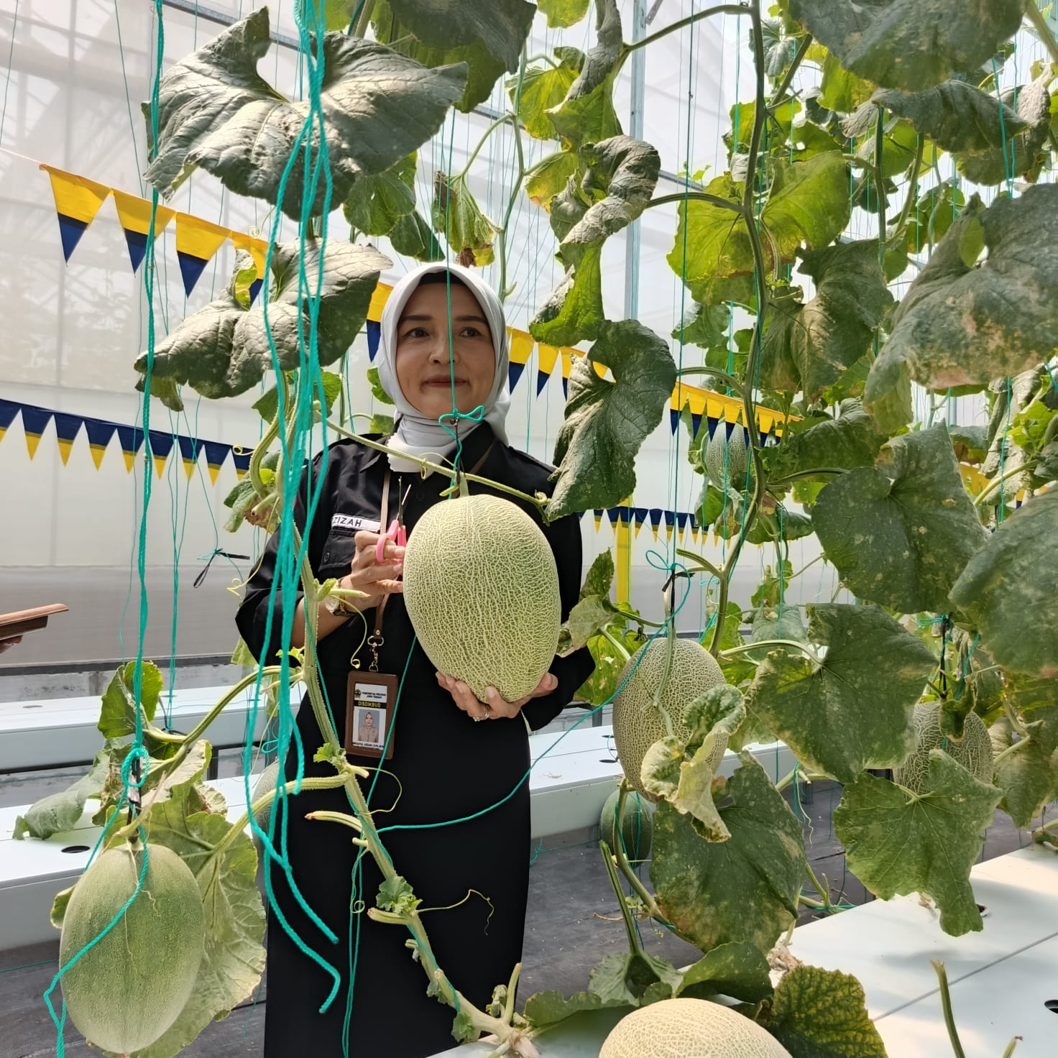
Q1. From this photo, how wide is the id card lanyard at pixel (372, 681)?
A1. 0.06 m

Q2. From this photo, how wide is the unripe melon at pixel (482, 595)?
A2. 0.17 m

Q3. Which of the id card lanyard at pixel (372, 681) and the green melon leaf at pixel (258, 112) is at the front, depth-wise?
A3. the green melon leaf

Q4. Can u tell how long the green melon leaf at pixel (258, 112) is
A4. 0.25 m

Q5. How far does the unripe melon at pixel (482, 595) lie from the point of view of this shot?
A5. 1.47 m

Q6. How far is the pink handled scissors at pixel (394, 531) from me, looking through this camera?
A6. 1.60 m

